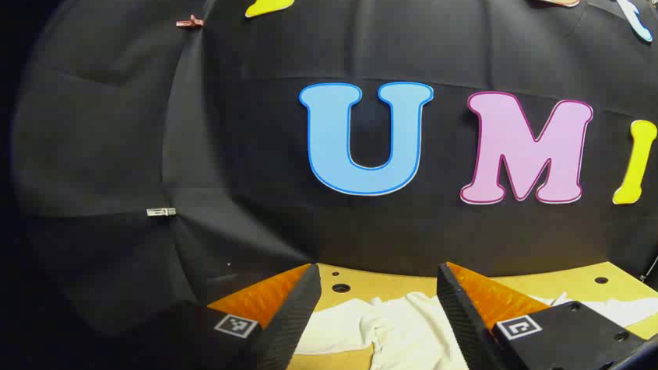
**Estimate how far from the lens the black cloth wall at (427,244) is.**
Roughly 649 mm from the viewpoint.

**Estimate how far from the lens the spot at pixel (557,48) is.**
Roughly 333 mm from the viewpoint.

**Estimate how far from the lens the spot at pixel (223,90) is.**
Roughly 692 mm from the viewpoint.

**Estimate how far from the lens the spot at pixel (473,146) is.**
Roughly 517 mm from the viewpoint.

